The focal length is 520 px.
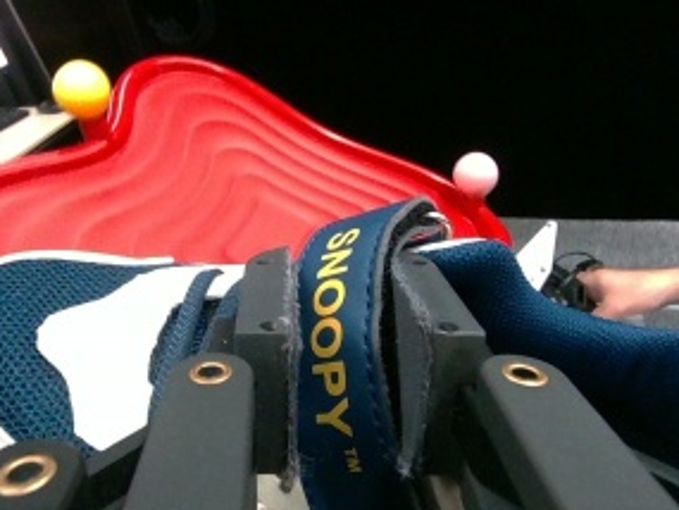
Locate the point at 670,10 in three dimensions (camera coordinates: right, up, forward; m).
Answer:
(0.752, 0.559, 1.252)

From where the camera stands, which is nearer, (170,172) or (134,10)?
(170,172)

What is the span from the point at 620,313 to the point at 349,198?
1.401 feet

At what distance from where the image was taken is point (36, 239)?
9.78 inches

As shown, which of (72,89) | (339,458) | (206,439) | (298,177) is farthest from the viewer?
(298,177)

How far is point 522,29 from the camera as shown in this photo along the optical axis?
1.339 meters

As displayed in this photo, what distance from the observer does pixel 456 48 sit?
1404 millimetres

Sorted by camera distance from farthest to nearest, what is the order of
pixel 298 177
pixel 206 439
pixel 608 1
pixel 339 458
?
pixel 608 1
pixel 298 177
pixel 339 458
pixel 206 439

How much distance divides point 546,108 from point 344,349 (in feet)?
5.053

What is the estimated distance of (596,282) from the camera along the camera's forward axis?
64.8cm

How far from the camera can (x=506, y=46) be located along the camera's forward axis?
4.511 feet

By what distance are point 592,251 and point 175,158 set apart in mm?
1539

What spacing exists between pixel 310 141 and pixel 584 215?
4.883ft

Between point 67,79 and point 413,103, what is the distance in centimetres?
135.8

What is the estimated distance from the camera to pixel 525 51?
4.498ft

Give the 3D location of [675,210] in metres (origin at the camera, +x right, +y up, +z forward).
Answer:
(0.977, 0.129, 1.603)

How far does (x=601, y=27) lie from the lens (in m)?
1.302

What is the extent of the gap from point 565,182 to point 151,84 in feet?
4.856

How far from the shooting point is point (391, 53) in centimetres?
144.8

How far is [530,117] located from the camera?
1.487m

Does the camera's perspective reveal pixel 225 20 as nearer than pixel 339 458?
No

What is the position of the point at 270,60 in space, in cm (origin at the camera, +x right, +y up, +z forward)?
(-20.9, 58.1, 153.5)
